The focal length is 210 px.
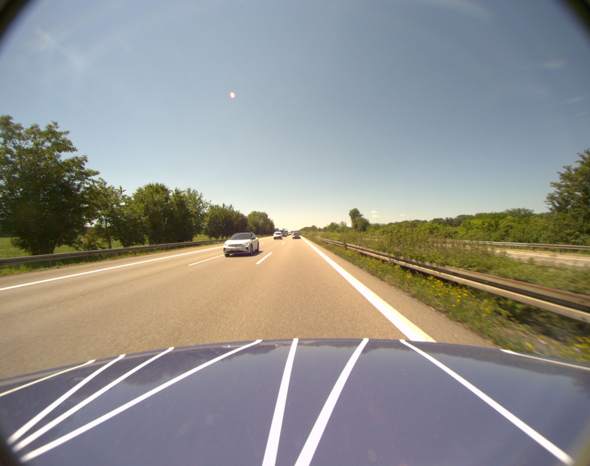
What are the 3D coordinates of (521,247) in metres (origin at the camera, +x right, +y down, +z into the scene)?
(24.84, 1.30, 22.83)

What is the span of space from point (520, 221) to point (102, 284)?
37110 millimetres

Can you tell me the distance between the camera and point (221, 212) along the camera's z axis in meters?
51.2

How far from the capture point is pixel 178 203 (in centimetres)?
2977

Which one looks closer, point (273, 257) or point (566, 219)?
point (273, 257)

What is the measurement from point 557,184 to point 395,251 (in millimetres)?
27188

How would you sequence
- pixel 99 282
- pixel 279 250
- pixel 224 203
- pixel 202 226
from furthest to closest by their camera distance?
1. pixel 224 203
2. pixel 202 226
3. pixel 279 250
4. pixel 99 282

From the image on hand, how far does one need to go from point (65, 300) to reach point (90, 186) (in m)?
21.9

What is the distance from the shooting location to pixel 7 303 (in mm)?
5570

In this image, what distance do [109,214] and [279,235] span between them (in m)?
31.0

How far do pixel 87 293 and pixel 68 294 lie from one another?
1.89ft

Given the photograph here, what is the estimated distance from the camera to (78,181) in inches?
684

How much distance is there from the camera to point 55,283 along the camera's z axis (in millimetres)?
7876

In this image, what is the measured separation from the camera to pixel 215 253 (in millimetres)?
18115

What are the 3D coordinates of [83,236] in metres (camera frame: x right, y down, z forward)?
(-19.40, 0.12, 18.90)

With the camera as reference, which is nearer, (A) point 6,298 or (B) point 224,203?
(A) point 6,298

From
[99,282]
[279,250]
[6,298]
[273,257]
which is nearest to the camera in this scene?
[6,298]

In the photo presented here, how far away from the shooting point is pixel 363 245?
1088 centimetres

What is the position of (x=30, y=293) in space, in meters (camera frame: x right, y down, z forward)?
(-8.35, 1.84, 6.52)

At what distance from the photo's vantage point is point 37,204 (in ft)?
45.3

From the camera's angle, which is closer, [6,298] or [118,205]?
[6,298]

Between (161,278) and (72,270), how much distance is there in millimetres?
7190

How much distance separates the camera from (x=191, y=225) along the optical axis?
3327 centimetres
